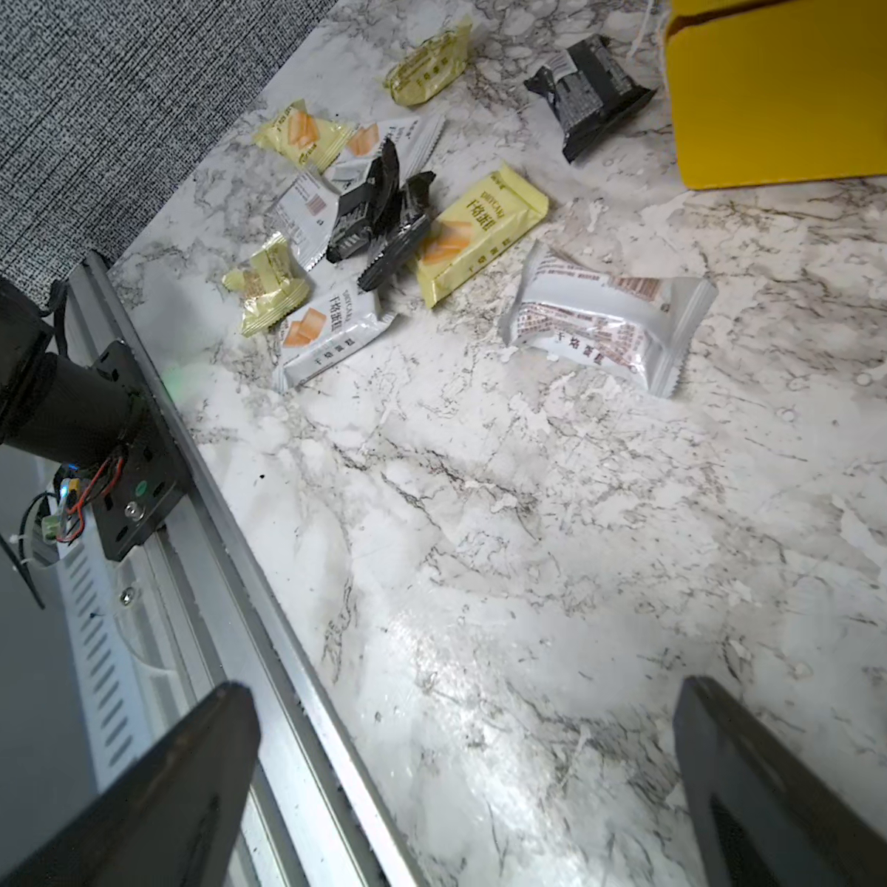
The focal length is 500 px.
> by how far is the whitish packet at (623, 324) above or below the gripper axis in the wrist cam image
up: 0.031 m
> Would you say the whitish packet at (623, 324) is left or right of the gripper?
right
> I need the approach-axis distance from the fingertips to the whitish packet at (623, 324).
0.145 m
